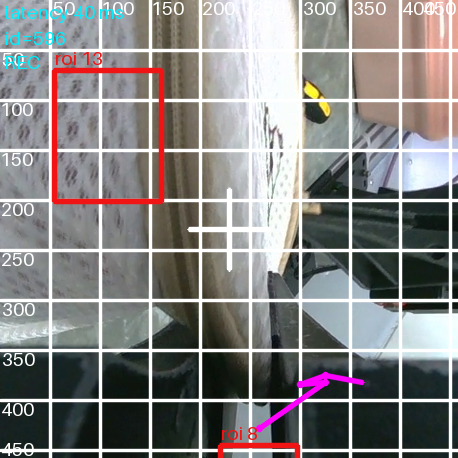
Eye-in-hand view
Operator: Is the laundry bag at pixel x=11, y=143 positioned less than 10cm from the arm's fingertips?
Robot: yes
